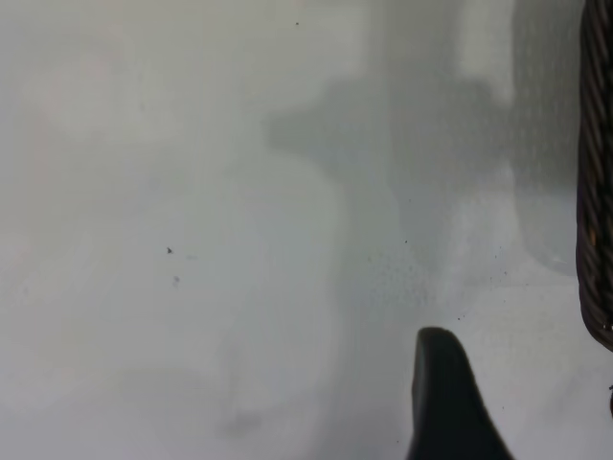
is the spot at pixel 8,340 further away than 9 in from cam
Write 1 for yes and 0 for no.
1
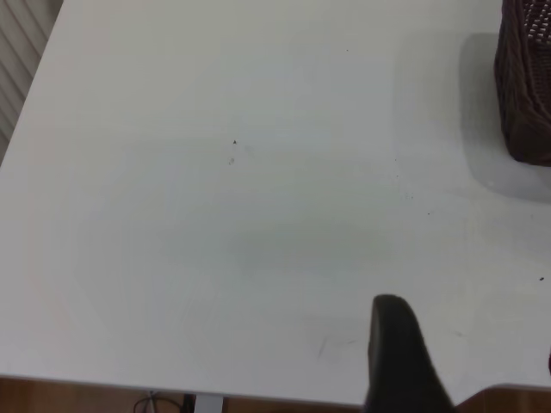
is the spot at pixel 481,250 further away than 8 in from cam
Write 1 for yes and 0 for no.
1
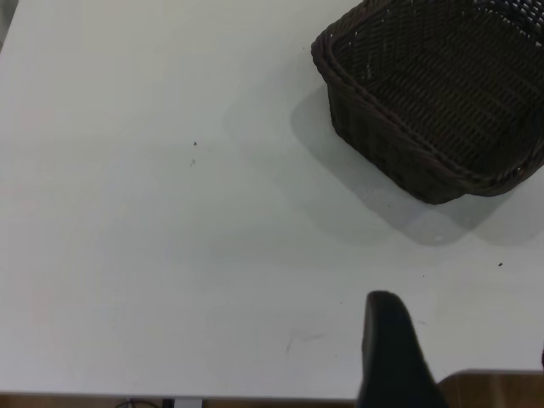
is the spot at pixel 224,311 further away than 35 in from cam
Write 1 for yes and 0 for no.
0
